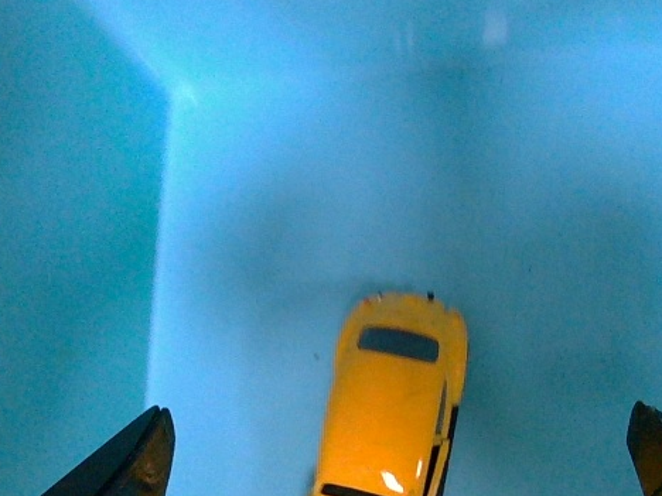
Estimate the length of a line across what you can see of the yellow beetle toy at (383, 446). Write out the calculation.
Actual size ≈ 4.1 cm
Edge pixels: (321, 435), (448, 458)
Size in the image = √((448 − 321)² + (458 − 435)²) = 129 px
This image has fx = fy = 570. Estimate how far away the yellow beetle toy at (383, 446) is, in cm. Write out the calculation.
Depth = focal length × actual size / size in the image = 570 × 4.1 / 129 = 18.1 cm
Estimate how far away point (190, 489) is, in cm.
22.2
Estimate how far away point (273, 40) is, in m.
0.226
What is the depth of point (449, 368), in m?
0.184
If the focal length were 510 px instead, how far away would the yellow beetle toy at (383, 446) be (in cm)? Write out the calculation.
Depth = focal length × actual size / size in the image = 510 × 4.1 / 129 = 16.2 cm
